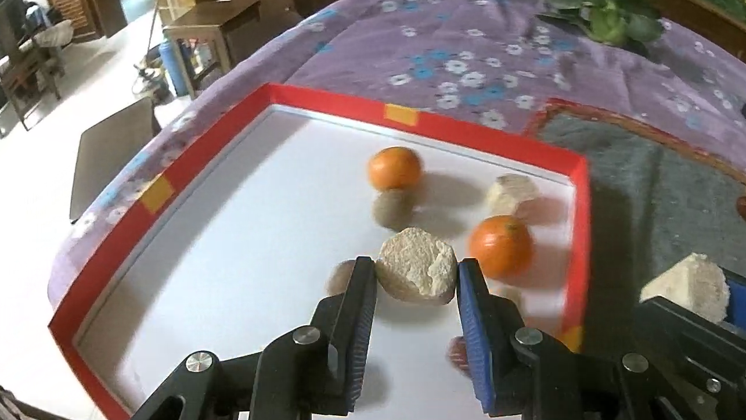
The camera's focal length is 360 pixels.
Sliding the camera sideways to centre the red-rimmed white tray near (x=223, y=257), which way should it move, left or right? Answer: left
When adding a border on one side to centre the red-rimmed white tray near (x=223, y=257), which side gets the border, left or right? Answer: left
